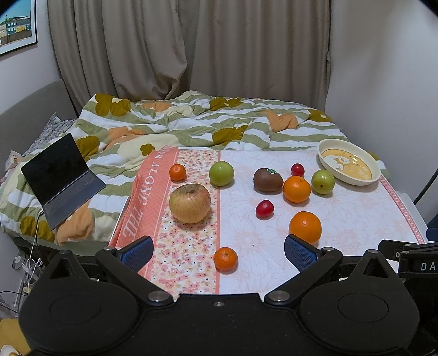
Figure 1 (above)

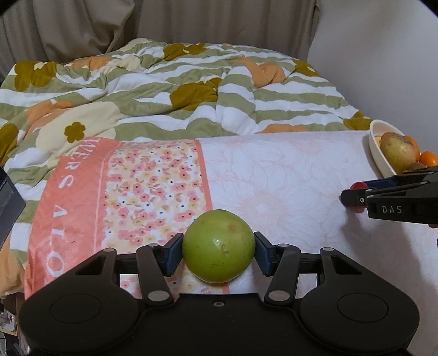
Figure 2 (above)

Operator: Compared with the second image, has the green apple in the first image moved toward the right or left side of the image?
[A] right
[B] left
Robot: [A] right
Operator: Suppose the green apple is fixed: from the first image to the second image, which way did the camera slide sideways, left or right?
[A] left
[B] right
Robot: [B] right
